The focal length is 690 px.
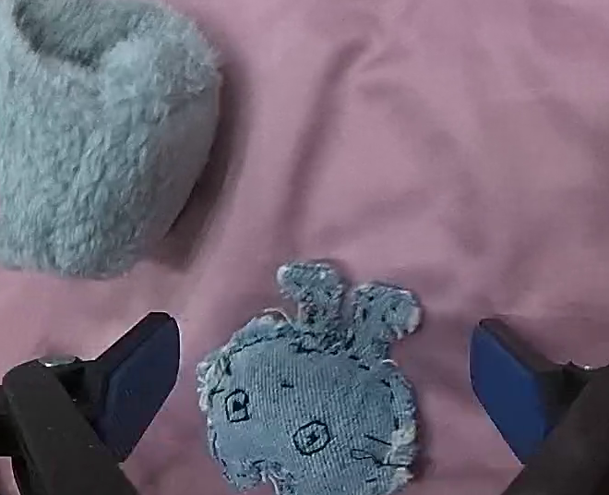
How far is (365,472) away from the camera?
157mm

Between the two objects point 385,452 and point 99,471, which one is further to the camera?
point 385,452

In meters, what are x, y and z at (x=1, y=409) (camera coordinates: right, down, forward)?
(-0.042, 0.023, 0.087)

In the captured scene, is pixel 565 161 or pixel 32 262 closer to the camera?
pixel 565 161

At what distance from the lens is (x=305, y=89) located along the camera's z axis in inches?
7.39

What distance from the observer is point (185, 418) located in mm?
215

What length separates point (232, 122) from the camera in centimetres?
20.2

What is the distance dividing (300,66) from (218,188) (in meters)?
0.045

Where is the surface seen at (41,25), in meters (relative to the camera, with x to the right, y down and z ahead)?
(-0.076, -0.062, 0.180)

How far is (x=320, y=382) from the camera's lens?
161mm

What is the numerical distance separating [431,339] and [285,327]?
3.6 cm

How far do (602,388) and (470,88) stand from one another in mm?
96

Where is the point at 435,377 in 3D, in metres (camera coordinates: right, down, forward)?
(0.032, 0.032, 0.164)

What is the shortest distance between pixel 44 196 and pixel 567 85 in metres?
0.133

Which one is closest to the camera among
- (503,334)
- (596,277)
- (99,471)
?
(99,471)

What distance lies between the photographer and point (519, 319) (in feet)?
0.517

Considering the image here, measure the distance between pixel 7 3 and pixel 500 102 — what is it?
13.9 cm

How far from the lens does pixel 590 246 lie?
14.9cm

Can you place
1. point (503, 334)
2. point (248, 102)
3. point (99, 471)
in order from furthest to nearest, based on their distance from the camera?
point (248, 102) > point (503, 334) > point (99, 471)

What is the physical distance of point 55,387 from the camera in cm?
9.0

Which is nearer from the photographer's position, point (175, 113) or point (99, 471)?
point (99, 471)

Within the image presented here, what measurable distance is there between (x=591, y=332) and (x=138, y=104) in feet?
0.408

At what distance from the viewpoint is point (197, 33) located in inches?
7.91
